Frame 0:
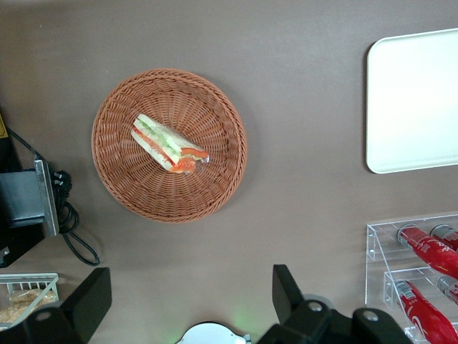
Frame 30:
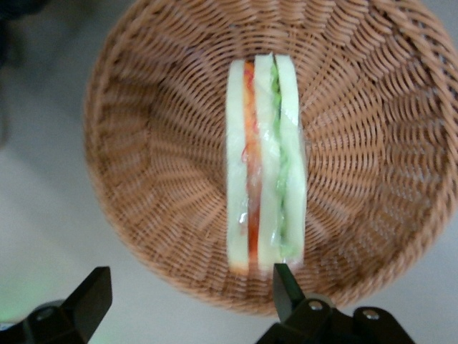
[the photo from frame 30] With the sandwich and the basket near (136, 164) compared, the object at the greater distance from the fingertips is the basket.
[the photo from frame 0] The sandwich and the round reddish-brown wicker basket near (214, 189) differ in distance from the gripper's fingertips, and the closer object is the sandwich.
